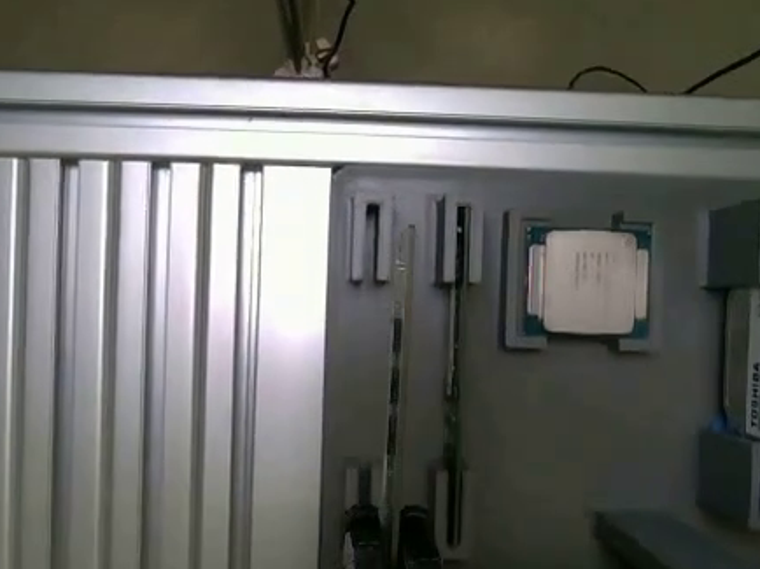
- In image coordinates where x increases rightward, what sign, positive or negative, does the horizontal displacement from the metal bracket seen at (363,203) to the square silver processor have?
- Positive
- For a person facing the camera, which one is on their left, the metal bracket or the square silver processor?
- The square silver processor
